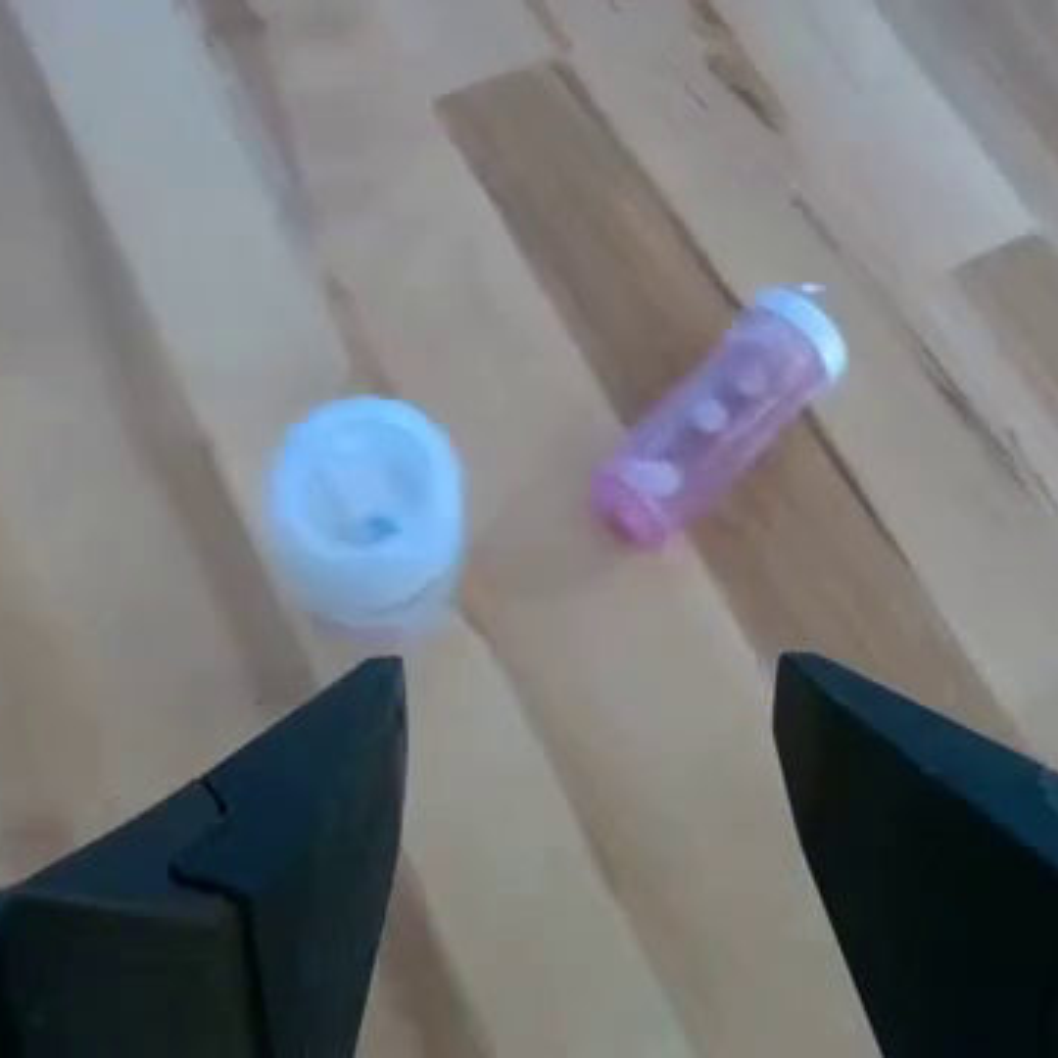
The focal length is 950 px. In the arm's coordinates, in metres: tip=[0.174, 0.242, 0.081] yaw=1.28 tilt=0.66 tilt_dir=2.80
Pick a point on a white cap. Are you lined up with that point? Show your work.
White cap: at (368, 474)
Going straight down, the gripper lands at: (543, 751)
Error right in the picture ≈ -0.033 m
Error up in the picture ≈ 0.040 m
Picture right, in the arm's axes = (cos(yaw), sin(yaw)) = (cos(1.28), sin(1.28)) = (0.287, 0.958)
Picture up, in the arm's axes = (-sin(yaw), cos(yaw)) = (-0.958, 0.287)
Move = error right × picture right + error up × picture up = -0.033 × (0.287, 0.958) + 0.040 × (-0.958, 0.287) = (-0.048, -0.020) m
Target = tip + move = (0.174, 0.242) + (-0.048, -0.020) = (0.126, 0.222) m
Distance to move = √((-0.048)² + (-0.020)²) = 0.052 m
Lined up (within 0.02 m)? 0.052 ≥ 0.02, so no
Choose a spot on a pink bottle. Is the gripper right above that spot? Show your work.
Pink bottle: at (774, 365)
Going straight down, the gripper lands at: (543, 751)
Error right in the picture ≈ 0.048 m
Error up in the picture ≈ 0.079 m
Picture right, in the arm's axes = (cos(yaw), sin(yaw)) = (cos(1.28), sin(1.28)) = (0.287, 0.958)
Picture up, in the arm's axes = (-sin(yaw), cos(yaw)) = (-0.958, 0.287)
Move = error right × picture right + error up × picture up = 0.048 × (0.287, 0.958) + 0.079 × (-0.958, 0.287) = (-0.062, 0.069) m
Target = tip + move = (0.174, 0.242) + (-0.062, 0.069) = (0.112, 0.311) m
Distance to move = √((-0.062)² + 0.069²) = 0.093 m
Lined up (within 0.02 m)? 0.093 ≥ 0.02, so no
